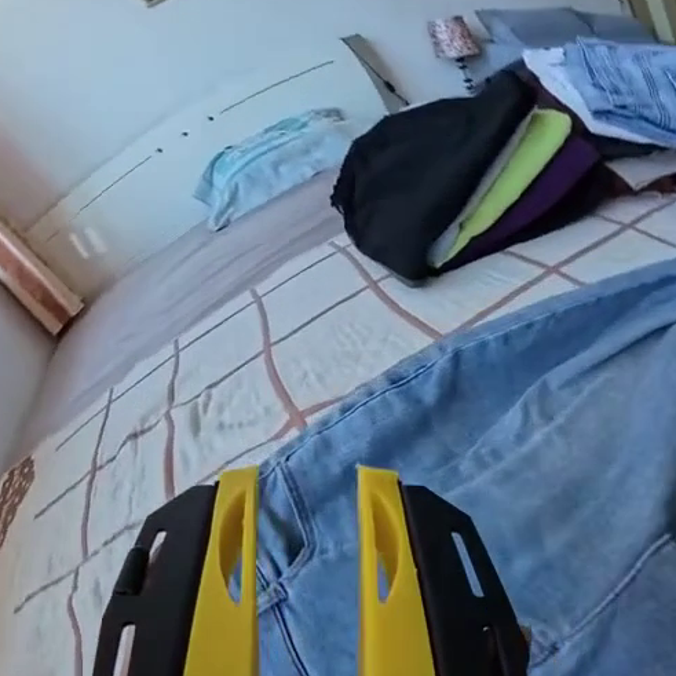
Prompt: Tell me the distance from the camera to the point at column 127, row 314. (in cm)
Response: Roughly 128 centimetres.

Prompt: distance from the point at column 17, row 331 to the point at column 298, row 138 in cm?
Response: Roughly 149 centimetres.

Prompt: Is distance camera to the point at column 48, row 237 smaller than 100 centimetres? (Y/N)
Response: N.

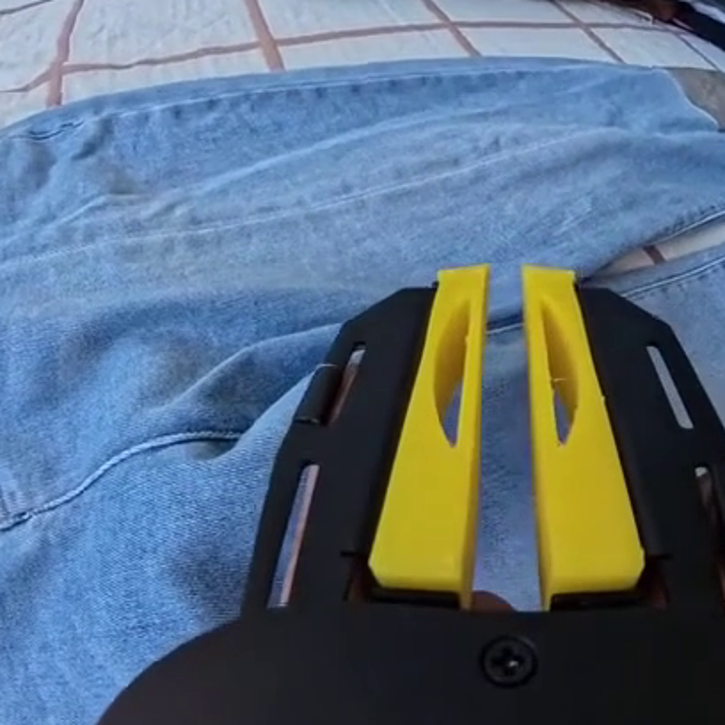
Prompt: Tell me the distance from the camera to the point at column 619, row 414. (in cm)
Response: Roughly 8 centimetres.

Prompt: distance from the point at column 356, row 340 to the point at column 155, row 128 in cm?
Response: Roughly 31 centimetres.

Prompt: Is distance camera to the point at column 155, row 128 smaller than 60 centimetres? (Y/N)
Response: Y.

